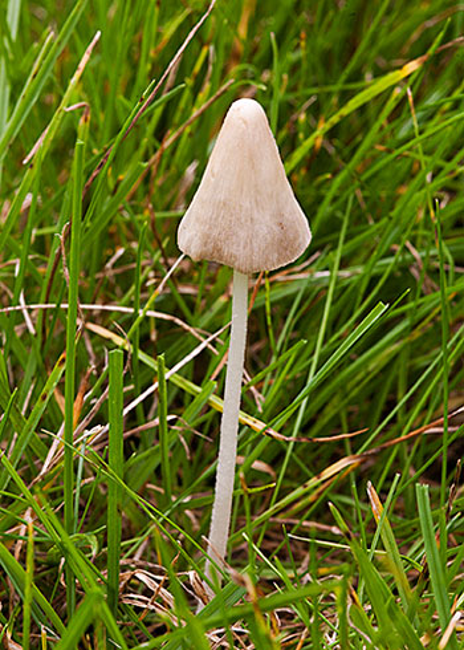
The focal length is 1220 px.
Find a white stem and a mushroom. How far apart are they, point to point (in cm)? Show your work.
White stem: pixel (230, 425), depth ≈ 24.4 cm
Mushroom: pixel (245, 243), depth ≈ 22.5 cm
Difference across the image ≈ 3.5 cm
Depth difference = 24.4 − 22.5 = 1.9 cm
Total distance = √(difference across the image² + depth difference²) = √(3.5² + 1.9²) = 4.0 cm
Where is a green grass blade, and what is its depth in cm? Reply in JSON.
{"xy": [117, 470], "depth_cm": 23.8}
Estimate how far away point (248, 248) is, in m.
0.225
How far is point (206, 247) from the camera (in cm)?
22.8
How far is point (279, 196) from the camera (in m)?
0.228
